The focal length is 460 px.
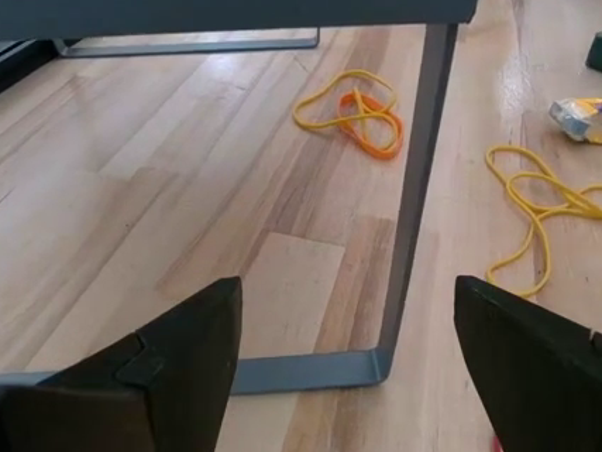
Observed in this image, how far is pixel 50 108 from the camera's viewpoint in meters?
0.342

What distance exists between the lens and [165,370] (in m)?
0.065

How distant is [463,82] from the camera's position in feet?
1.160

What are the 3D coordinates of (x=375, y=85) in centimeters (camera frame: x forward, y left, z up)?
(35.3, -5.8, 10.9)

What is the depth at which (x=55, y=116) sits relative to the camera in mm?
334

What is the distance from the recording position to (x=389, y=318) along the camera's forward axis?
0.163 metres

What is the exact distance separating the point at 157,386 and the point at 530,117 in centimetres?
32.6

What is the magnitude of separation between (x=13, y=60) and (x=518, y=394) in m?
0.435

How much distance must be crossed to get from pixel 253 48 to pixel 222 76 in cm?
5.1

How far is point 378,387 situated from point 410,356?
0.066ft

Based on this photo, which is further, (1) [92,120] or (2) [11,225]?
(1) [92,120]

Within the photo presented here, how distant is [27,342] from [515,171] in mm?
274

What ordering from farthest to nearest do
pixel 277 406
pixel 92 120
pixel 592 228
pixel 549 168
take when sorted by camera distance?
pixel 92 120 → pixel 549 168 → pixel 592 228 → pixel 277 406

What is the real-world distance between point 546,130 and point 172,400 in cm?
31.4

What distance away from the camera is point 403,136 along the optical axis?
0.302 meters

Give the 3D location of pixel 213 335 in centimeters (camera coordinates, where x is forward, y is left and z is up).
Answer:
(8.4, 1.6, -2.0)

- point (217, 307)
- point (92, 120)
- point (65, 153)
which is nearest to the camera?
point (217, 307)

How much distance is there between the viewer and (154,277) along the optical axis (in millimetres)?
225

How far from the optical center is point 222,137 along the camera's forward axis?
30.9cm

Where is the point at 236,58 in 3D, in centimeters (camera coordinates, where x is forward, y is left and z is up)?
(39.1, 5.6, 14.4)

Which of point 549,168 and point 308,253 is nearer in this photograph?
point 308,253

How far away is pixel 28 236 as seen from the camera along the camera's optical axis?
24.8 centimetres

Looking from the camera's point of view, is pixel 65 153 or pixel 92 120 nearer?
pixel 65 153
